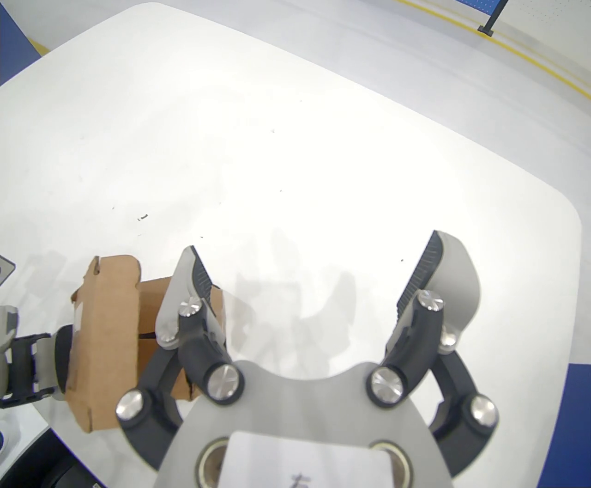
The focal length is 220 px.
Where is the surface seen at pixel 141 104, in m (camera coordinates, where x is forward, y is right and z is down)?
(0.331, -0.258, -0.204)

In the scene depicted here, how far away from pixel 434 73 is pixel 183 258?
2.092 m

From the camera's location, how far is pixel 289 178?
0.299 meters

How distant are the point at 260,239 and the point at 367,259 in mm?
129

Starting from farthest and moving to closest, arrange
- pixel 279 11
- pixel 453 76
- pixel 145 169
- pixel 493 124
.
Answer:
pixel 279 11 → pixel 453 76 → pixel 493 124 → pixel 145 169

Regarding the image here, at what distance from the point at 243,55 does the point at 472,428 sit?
1.776 ft

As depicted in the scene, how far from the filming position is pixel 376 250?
10.59 inches

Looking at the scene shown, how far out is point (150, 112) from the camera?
0.325 meters

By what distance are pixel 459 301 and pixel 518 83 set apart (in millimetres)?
2528

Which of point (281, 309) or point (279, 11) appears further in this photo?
point (279, 11)

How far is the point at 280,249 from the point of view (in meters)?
0.259

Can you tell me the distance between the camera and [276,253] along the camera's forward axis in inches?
10.10

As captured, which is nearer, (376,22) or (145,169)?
(145,169)

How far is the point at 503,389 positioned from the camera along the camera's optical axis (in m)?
0.218

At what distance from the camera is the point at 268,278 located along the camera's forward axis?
0.244 m

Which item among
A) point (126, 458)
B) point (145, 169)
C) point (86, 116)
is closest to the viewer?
point (126, 458)

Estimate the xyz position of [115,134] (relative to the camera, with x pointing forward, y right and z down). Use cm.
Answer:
(30.4, -27.7, -14.5)

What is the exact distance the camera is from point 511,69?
1.685m

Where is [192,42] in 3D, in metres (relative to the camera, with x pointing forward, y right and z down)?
(0.406, -0.217, -0.374)

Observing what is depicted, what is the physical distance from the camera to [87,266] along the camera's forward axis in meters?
0.230

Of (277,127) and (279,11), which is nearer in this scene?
(277,127)

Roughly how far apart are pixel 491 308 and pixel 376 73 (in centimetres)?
171.9

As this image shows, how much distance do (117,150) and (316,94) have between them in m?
0.319
